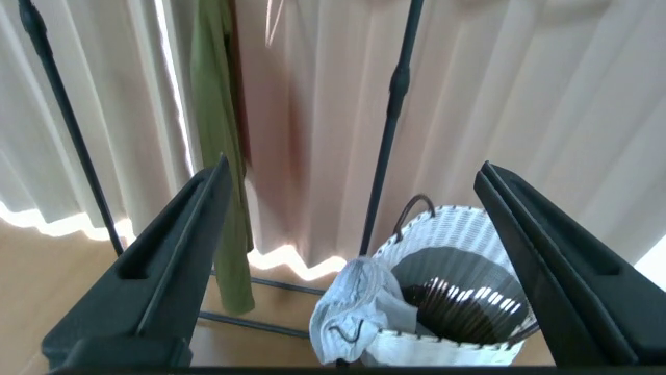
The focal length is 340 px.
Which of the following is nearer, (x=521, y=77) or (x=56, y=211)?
(x=521, y=77)

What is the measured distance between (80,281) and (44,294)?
0.095 metres

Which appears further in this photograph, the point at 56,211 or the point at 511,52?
the point at 56,211

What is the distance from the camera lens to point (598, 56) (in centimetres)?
74.3

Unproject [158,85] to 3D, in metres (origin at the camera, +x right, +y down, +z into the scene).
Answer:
(-0.416, -0.243, 0.809)

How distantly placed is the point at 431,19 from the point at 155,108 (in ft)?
2.267

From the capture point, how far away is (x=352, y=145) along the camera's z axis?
0.915m

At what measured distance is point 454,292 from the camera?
996mm

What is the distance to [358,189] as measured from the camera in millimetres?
1002

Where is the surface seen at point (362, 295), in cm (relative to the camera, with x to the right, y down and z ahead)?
(5.5, 19.2, 60.0)

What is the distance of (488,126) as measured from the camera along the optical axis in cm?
85.9

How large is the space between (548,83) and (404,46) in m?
0.375

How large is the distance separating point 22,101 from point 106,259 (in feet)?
1.753

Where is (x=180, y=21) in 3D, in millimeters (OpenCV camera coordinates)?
(-332, -364, 737)

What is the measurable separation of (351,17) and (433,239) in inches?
22.89

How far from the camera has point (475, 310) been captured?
95.2 cm

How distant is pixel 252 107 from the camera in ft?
2.836

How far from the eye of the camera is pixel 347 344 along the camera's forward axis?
2.014 feet

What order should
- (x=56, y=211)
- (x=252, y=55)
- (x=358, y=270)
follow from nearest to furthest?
(x=358, y=270), (x=252, y=55), (x=56, y=211)

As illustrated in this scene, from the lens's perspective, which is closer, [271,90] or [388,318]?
[388,318]

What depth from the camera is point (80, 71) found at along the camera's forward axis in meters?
0.839

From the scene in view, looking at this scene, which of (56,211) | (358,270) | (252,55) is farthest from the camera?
(56,211)

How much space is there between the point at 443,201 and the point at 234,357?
74.6cm
